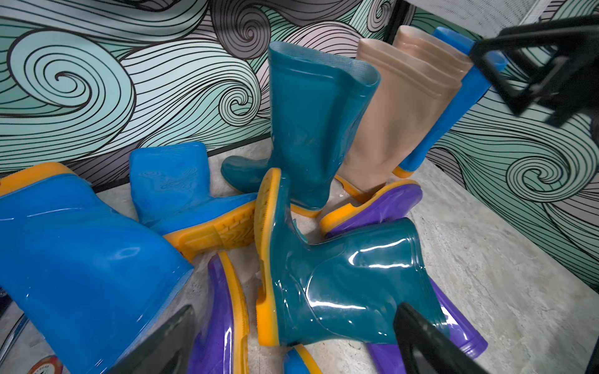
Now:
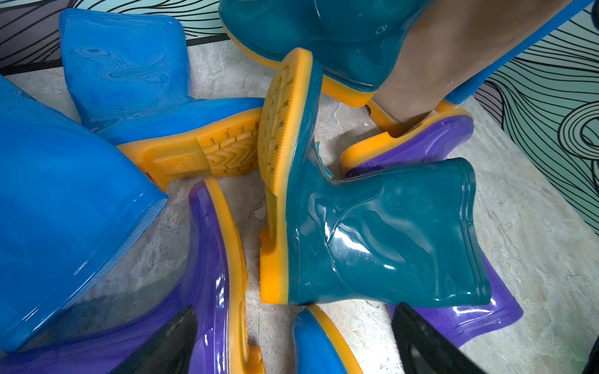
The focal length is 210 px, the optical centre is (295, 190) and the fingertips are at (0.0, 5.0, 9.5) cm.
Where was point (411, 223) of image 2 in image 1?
[372, 272]
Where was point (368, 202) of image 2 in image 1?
[334, 259]
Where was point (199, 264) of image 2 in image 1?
[213, 317]
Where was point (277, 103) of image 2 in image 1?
[261, 201]
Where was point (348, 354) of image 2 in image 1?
out of view
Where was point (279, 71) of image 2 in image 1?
[263, 180]
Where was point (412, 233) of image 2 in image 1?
[373, 280]
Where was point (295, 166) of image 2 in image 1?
[273, 240]
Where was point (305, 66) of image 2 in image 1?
[276, 179]
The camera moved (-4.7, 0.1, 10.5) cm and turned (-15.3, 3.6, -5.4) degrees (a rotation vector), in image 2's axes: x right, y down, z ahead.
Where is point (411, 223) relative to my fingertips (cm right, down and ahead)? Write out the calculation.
In image 1: (372, 272)
Lens distortion: small
Corrected for the turn = (372, 272) rotated by (15.3, -3.6, 5.4) degrees = (348, 217)
Shift in x = 348 − 411 = -63 px
Pixels from centre = 348 − 295 = 53 px
Depth = (focal length × move right − pixels from centre × move ahead) / shift = (210 × (-4.7) − 53 × 10.5) / (-63) = (-987 − 556.5) / (-63) = -1543.5 / (-63) = 24.5 cm
Right of the camera ≈ 13.6 cm
Down from the camera ≈ 3.5 cm
From the fingertips = (right, down, depth) − fingertips = (13.6, 3.5, 24.5) − (0.0, 5.0, 9.5) = (13.6, -1.5, 15.0) cm
Would the fingertips close on that exact spot? no
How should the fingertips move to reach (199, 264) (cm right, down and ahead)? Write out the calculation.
In image 1: (213, 317)
Lens distortion: small, but non-square pixels can throw off triangulation
Estimated depth ≈ 18.6 cm
Right of the camera ≈ -8.5 cm
Down from the camera ≈ 6.1 cm
From the fingertips = (right, down, depth) − fingertips = (-8.5, 6.1, 18.6) − (0.0, 5.0, 9.5) = (-8.5, 1.1, 9.1) cm
Would the fingertips close on that exact spot? no
